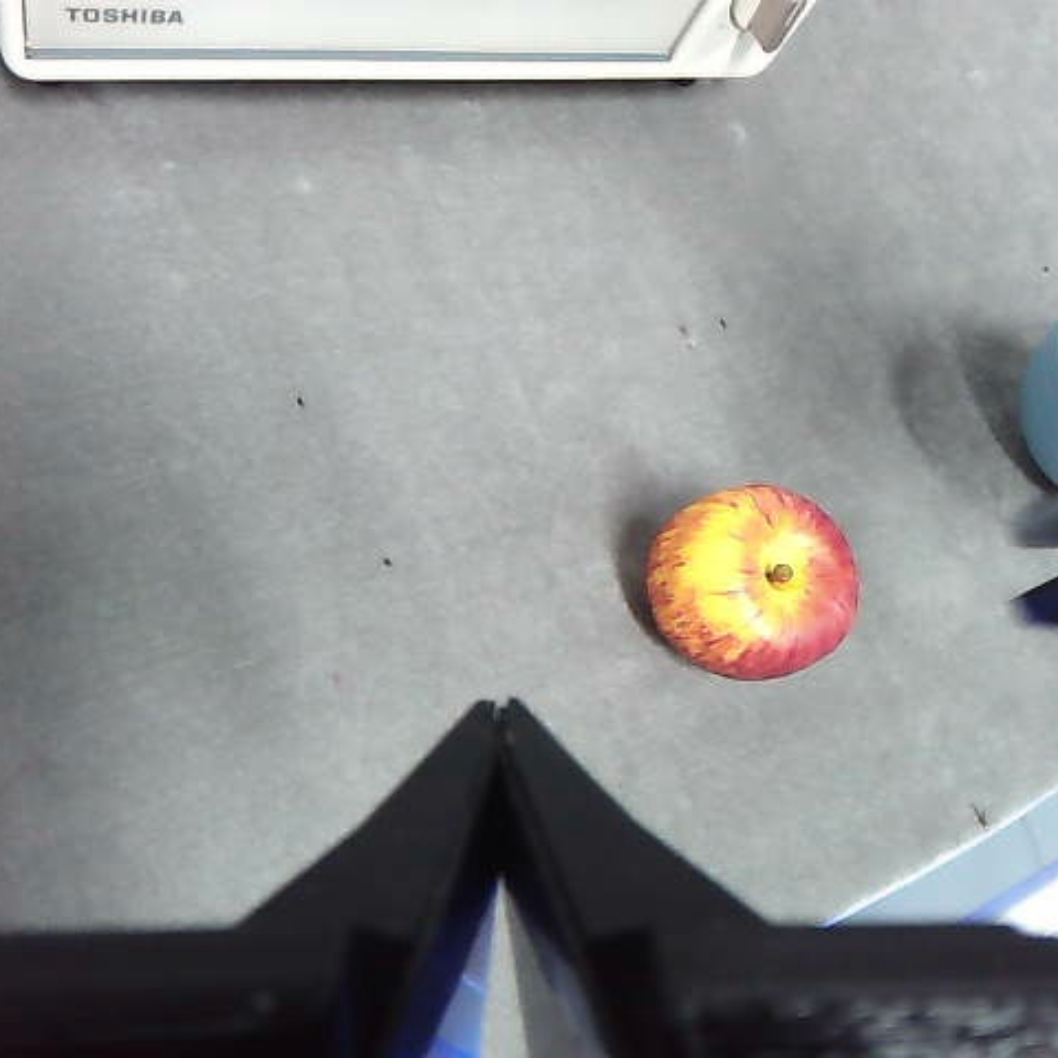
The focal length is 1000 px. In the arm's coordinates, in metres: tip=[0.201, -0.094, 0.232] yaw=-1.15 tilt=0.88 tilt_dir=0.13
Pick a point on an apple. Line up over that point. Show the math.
Apple: at (752, 571)
Spot straight below the gripper: (270, 936)
Gap right in the picture ≈ 0.151 m
Gap up in the picture ≈ 0.119 m
Picture right, in the arm's axes = (cos(yaw), sin(yaw)) = (cos(-1.15), sin(-1.15)) = (0.408, -0.913)
Picture up, in the arm's axes = (-sin(yaw), cos(yaw)) = (0.913, 0.408)
Move = gap right × picture right + gap up × picture up = 0.151 × (0.408, -0.913) + 0.119 × (0.913, 0.408) = (0.170, -0.089) m
Target = tip + move = (0.201, -0.094) + (0.170, -0.089) = (0.371, -0.183) m
Distance to move = √(0.170² + (-0.089)²) = 0.192 m
Lined up before moving (within 0.02 m)? 0.192 ≥ 0.02, so no
